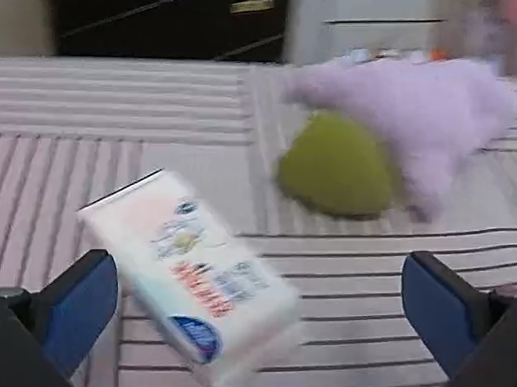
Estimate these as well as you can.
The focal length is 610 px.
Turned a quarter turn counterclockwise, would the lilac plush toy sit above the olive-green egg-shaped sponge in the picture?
Yes.
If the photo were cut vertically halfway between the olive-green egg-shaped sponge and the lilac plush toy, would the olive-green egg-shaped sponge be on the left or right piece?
Left.
